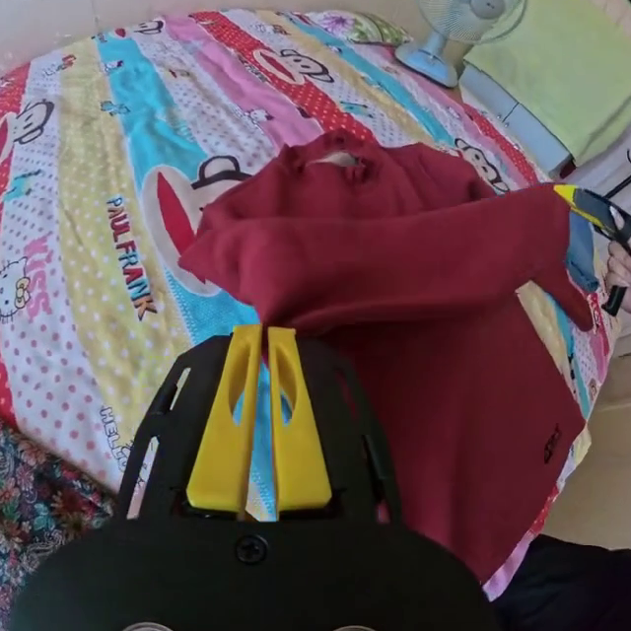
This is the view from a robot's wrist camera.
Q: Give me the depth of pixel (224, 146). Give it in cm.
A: around 34.7 cm
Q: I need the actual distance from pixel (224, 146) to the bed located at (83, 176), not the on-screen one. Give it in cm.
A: around 20.4 cm
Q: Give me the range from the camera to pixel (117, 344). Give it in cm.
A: around 22.2 cm
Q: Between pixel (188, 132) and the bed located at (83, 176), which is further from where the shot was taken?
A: pixel (188, 132)
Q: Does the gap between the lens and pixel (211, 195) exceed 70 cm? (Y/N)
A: N
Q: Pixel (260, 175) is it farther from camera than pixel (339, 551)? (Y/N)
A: Y
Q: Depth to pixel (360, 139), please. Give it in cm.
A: around 42.9 cm
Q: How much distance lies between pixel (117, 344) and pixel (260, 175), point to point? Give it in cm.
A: around 26.0 cm
